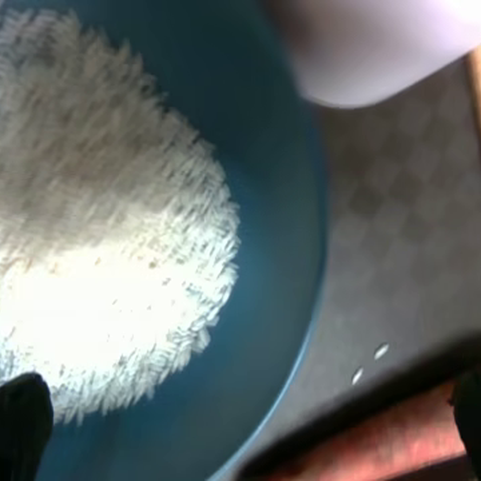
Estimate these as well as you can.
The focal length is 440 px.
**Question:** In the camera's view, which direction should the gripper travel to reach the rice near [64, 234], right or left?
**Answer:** left

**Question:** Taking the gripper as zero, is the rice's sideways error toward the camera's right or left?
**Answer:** left

